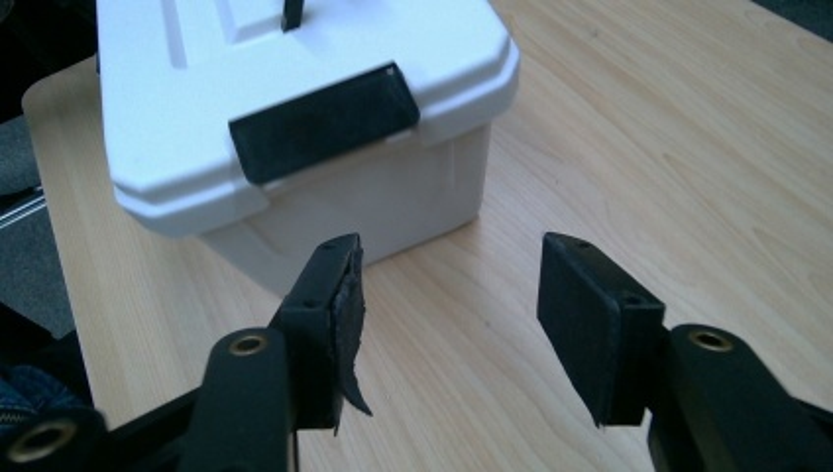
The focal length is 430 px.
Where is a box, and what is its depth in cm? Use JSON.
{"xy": [293, 109], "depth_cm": 15.7}
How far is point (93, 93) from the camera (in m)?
0.412
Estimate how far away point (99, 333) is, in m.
0.293
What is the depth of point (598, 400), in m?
0.076
